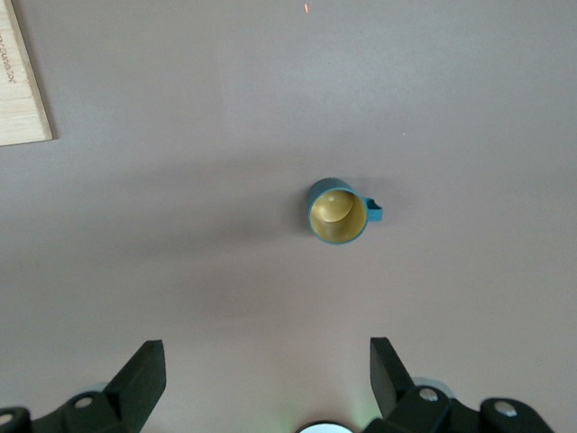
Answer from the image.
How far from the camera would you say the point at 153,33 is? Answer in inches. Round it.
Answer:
I'd estimate 20 inches.
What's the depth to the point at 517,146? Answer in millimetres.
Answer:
Maybe 535 millimetres.
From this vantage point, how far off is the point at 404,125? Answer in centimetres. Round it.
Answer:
It's roughly 53 centimetres from the lens.
